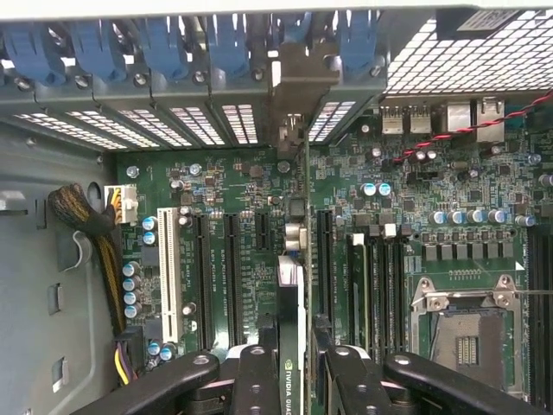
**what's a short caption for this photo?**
robot gripper working inside an open desktop computer

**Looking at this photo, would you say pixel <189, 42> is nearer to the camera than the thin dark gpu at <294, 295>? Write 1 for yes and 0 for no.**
1

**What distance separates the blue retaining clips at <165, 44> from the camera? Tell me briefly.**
The blue retaining clips at <165, 44> has a depth from the camera of 4.0 inches.

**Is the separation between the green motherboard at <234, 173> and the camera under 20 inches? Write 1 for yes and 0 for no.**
1

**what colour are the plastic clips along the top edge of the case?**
blue

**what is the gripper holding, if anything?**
it seems to be holding an nvidia graphics card by its edge.

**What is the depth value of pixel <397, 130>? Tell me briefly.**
Seen from the camera, pixel <397, 130> lies at a depth of 8.3 inches.

